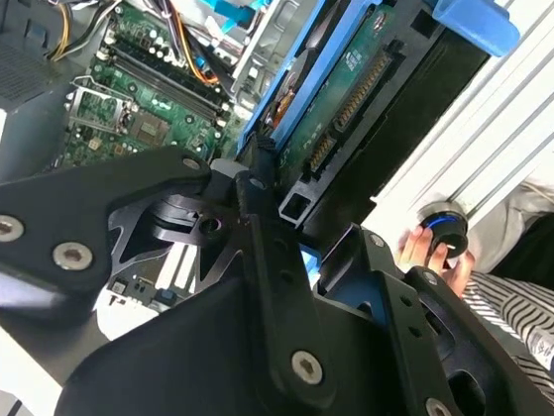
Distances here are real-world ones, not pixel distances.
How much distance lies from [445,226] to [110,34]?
18.35 inches

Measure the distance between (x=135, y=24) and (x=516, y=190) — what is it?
2.554 ft

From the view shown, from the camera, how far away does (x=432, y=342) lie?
85 mm

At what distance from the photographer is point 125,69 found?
432mm

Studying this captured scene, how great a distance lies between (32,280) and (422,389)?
0.224ft

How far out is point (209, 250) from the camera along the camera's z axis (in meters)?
0.109

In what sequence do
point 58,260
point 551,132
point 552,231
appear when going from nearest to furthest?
point 58,260
point 551,132
point 552,231

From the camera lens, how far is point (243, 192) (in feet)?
0.361

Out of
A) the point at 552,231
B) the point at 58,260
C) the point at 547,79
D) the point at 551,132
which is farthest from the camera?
the point at 552,231

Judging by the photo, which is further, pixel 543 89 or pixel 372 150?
pixel 543 89

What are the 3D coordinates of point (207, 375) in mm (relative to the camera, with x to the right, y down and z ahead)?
(-11, 27, 63)

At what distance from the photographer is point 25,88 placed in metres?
0.367

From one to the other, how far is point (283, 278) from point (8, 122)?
36.4cm

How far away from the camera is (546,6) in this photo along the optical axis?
409 millimetres

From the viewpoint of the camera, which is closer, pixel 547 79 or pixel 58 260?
pixel 58 260

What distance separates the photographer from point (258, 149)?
0.152 m

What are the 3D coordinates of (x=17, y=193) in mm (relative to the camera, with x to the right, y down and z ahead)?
(-48, -3, 71)

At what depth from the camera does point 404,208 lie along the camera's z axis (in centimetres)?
55.1

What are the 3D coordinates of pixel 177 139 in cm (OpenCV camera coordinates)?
(-12.4, -8.7, 48.9)

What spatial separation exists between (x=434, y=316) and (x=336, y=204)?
0.149 feet

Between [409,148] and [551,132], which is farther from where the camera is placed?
[551,132]

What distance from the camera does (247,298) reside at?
7.9 centimetres
